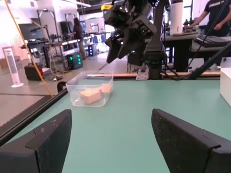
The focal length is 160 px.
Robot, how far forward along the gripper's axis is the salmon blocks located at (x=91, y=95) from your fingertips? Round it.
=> 16 inches
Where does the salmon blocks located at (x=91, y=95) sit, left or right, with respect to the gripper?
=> Left
